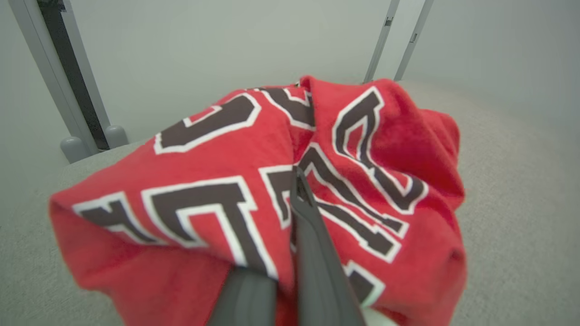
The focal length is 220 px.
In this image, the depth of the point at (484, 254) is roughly 18.6 cm.
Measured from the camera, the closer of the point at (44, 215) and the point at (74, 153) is the point at (44, 215).
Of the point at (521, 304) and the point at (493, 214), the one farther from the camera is the point at (493, 214).
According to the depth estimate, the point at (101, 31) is 37.5 cm from the camera.
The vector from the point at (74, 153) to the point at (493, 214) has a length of 70.1 cm.
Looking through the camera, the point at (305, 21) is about 66.1 cm away.
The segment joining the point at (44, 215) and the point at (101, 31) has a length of 34.6 cm.
